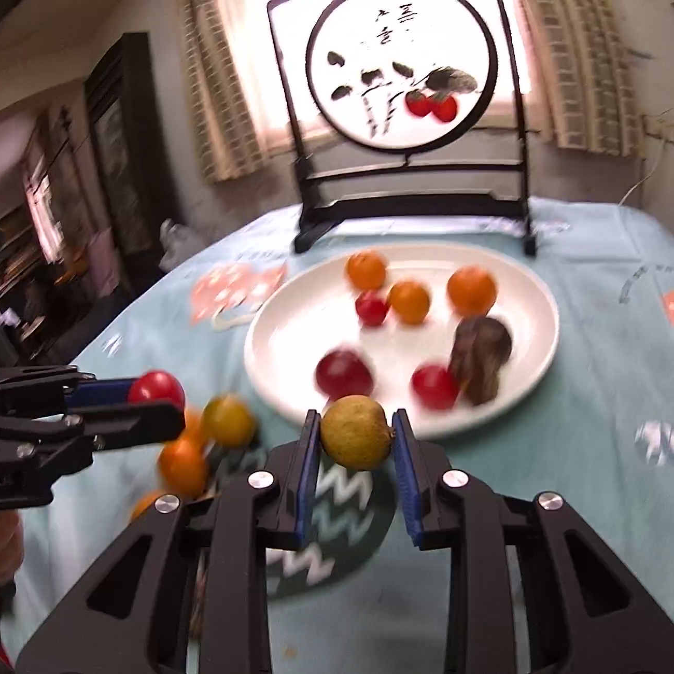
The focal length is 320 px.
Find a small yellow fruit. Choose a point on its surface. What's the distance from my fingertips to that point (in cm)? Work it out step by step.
Where the fingertips would meet: at (361, 426), depth: about 12.9 cm
Small yellow fruit: at (355, 434), depth: about 10.3 cm
Ahead = object depth - fingertip depth = 10.3 - 12.9 = -2.6 cm
Right of the fingertips: about -0.2 cm
Down from the fingertips: about -0.5 cm
Total distance = sqrt(ahead^2 + right^2 + down^2) = sqrt((-2.6)^2 + (-0.2)^2 + (-0.5)^2) = 2.7 cm
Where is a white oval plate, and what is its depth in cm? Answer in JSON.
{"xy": [309, 317], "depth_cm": 31.5}
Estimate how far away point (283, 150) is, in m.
1.070
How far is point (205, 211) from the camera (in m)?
1.382
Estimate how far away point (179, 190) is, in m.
1.354
